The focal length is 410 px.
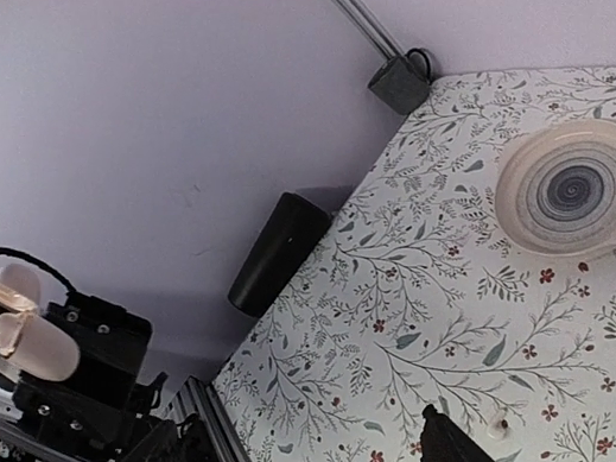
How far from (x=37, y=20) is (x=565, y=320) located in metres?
0.782

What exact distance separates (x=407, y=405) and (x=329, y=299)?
22.3cm

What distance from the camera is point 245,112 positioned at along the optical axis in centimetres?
65.9

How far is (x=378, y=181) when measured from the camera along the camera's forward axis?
665mm

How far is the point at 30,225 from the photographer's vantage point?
539 millimetres

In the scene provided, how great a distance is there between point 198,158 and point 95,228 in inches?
8.09

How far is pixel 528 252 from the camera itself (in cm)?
38.4

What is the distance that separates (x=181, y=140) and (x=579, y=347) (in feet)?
1.988

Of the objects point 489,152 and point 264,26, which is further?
point 264,26

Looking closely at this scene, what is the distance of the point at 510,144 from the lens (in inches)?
19.18

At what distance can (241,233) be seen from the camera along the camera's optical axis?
27.76 inches

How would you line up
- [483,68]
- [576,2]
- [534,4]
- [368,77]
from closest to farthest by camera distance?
[576,2] → [534,4] → [483,68] → [368,77]

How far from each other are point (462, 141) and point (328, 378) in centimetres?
38.3

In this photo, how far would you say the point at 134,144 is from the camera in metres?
0.591

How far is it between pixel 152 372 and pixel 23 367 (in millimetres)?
628

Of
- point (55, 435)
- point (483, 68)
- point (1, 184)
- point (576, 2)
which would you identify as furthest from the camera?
point (483, 68)

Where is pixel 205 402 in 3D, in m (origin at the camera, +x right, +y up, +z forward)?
(-0.174, -0.294, 0.641)

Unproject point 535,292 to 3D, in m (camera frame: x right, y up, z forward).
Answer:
(0.223, -0.060, 0.351)

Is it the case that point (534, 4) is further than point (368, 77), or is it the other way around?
point (368, 77)

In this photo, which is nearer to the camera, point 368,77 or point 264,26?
point 264,26

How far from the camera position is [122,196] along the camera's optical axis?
0.601 m

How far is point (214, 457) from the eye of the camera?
0.516m

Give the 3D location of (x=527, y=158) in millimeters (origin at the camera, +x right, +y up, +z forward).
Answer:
(266, 87, 437)
